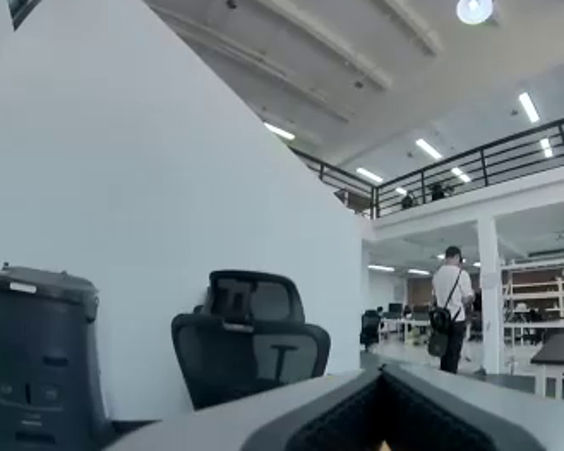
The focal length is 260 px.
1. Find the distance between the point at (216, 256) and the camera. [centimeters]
About 215.9 cm.
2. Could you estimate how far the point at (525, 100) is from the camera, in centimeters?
About 352.3 cm.
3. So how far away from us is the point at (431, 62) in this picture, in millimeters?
About 4605 mm.
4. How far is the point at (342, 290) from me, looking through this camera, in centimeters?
About 277.1 cm.
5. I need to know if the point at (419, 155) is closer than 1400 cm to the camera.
Yes.
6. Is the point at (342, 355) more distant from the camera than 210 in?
No.
